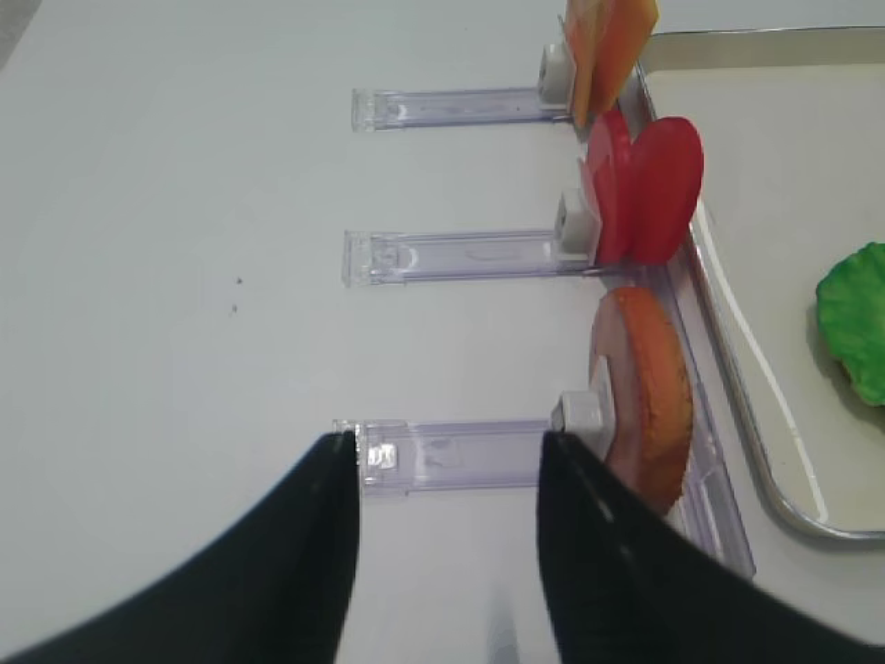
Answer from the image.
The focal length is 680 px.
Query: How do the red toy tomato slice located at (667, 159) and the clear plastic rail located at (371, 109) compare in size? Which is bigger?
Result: clear plastic rail
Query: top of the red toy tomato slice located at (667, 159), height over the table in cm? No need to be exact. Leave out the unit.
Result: 9
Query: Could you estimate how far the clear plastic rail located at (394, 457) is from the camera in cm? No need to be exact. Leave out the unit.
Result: 33
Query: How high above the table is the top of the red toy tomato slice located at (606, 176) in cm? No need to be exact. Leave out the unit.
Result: 8
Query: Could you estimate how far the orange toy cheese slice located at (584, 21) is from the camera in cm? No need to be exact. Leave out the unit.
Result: 42
